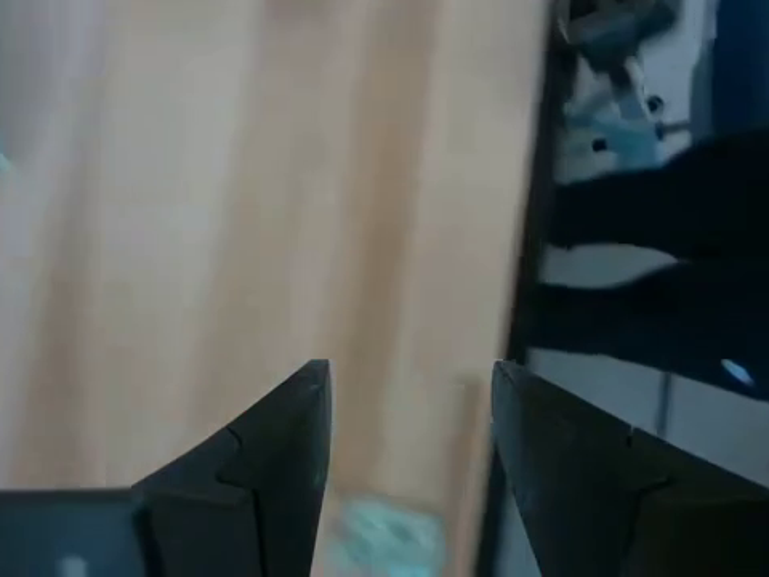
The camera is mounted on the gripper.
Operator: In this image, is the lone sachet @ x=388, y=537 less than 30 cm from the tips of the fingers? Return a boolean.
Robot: True
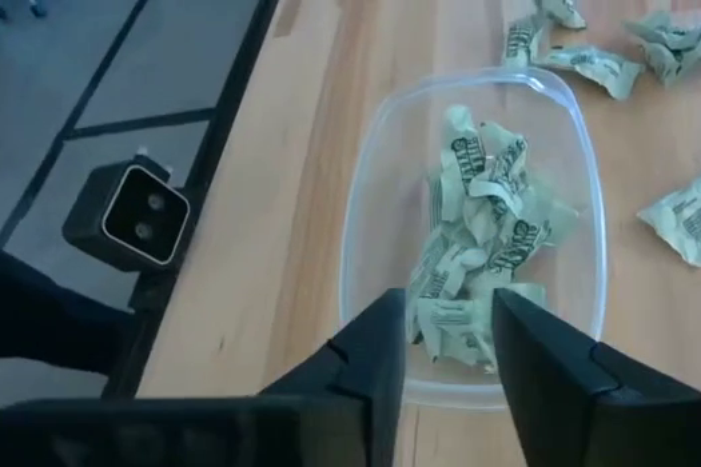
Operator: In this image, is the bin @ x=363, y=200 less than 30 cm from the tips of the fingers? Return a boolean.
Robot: True
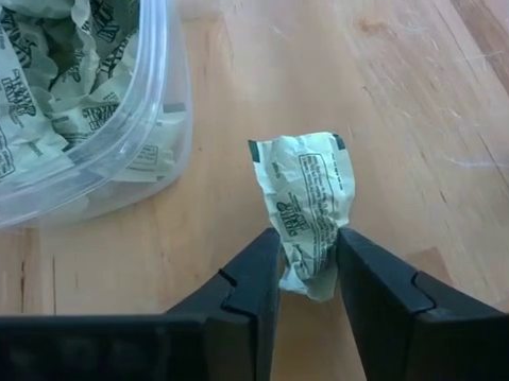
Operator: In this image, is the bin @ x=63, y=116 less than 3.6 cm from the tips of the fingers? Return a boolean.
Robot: False
